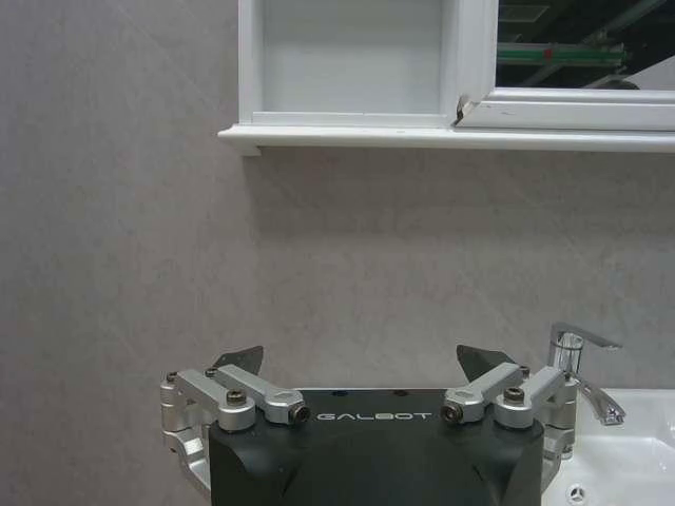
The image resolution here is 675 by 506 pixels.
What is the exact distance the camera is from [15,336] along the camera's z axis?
63.5 cm

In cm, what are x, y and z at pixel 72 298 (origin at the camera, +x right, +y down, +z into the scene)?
(-41.9, 6.4, 63.4)

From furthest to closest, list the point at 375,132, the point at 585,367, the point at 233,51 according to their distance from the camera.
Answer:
the point at 585,367
the point at 233,51
the point at 375,132

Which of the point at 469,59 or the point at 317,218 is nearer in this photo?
the point at 469,59

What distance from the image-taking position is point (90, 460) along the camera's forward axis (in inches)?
26.02

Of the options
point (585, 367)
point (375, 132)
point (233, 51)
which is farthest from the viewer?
point (585, 367)

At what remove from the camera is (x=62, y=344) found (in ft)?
2.099

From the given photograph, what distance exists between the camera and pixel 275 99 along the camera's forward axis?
613 millimetres

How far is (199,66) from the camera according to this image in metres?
0.610

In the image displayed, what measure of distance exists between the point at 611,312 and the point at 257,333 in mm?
564

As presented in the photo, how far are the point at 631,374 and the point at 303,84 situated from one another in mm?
697

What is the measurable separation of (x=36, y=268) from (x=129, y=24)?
394 mm

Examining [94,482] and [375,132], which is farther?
[94,482]

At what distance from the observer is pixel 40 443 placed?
0.653 m

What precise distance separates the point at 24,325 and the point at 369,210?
56.7 cm

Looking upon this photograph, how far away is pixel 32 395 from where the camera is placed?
25.40 inches

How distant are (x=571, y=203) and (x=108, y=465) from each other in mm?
850

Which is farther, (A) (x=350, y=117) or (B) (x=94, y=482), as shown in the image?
(B) (x=94, y=482)

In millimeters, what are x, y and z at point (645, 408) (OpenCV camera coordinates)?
(482, 239, 645)

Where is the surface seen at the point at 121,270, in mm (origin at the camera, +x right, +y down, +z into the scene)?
(-339, 20, 633)

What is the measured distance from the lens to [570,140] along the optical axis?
51.2 cm

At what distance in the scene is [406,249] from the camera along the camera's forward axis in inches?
25.13

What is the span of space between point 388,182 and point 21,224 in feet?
1.849
